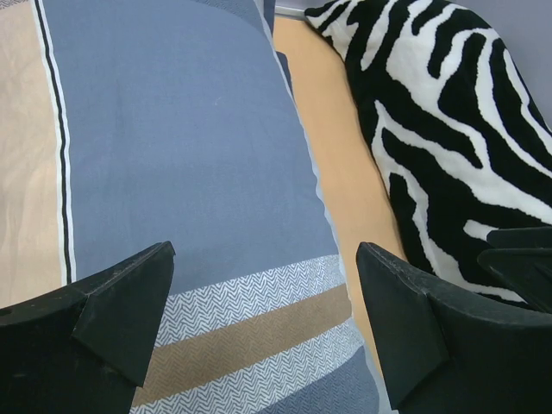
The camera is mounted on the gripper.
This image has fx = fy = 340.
What depth would a depth sensor at the camera report for the surface at (213, 165)? 22.5 cm.
camera to the surface at (490, 320) distance pls About 6.3 cm from the camera.
how far is it the surface at (213, 165) to the surface at (474, 254) approx 40.1 cm
What's the distance to the surface at (150, 164) from the camera position? Roughly 21.0 cm.
Say which is nearer to the lens: the surface at (207, 43) or the surface at (137, 87). The surface at (137, 87) is the nearer one.
Give an estimate of the distance between the surface at (490, 320) and the surface at (137, 87). Estimated: 23.5 cm.
What's the range from the camera to the surface at (199, 228)? 20.7 cm.
